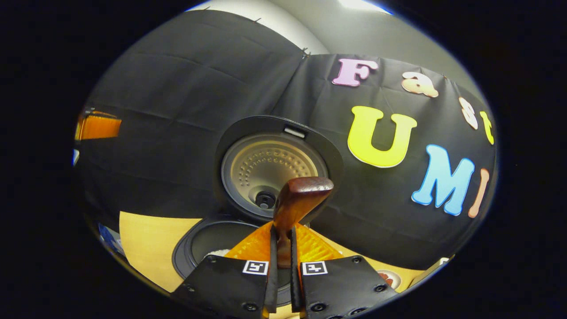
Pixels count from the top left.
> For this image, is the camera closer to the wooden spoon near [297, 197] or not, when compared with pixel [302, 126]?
yes
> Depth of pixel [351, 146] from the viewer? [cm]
66.5 cm
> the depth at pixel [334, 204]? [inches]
26.1 in
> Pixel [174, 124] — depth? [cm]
58.8 cm
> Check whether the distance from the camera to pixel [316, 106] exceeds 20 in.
yes
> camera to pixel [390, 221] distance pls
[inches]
18.9 in
